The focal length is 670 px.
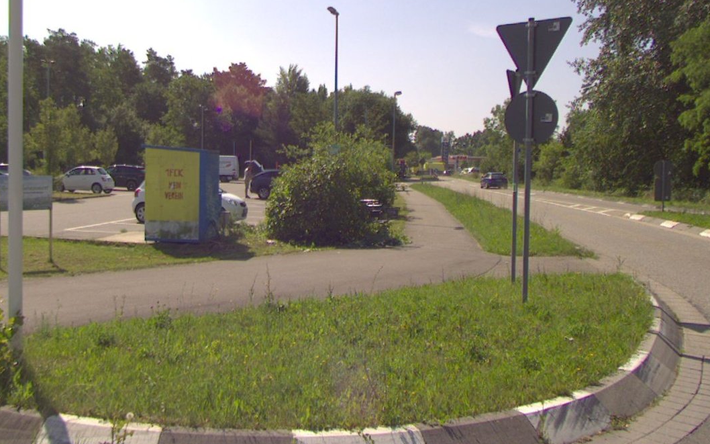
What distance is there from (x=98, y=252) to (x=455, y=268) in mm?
7031

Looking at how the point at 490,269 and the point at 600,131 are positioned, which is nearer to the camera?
the point at 490,269

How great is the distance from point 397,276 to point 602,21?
131 ft

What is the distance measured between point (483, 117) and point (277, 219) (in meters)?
67.4

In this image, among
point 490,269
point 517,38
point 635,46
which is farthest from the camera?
point 635,46

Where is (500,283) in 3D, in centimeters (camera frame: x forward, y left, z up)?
(970, -194, -81)

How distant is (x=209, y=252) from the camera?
13.7 metres

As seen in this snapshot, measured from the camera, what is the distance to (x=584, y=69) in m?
42.1

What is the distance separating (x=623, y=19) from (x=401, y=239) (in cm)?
3602

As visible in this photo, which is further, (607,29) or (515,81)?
(607,29)

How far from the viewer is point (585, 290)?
28.7 feet

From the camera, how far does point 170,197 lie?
14468 millimetres

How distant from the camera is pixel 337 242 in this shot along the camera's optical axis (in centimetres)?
1710

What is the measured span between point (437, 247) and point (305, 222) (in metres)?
3.25

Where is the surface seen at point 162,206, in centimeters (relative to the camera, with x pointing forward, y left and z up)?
(1449, 434, 32)

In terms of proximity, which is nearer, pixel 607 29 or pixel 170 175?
pixel 170 175

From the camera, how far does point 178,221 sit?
47.5 feet

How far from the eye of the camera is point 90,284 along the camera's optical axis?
30.9 feet

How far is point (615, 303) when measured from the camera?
777 cm

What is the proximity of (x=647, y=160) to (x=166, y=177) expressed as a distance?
37.6 meters

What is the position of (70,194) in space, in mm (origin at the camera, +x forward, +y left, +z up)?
(33697, 15170, 1360)

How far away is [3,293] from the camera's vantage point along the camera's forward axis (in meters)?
8.43

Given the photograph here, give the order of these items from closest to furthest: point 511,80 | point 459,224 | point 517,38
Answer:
point 517,38 → point 511,80 → point 459,224
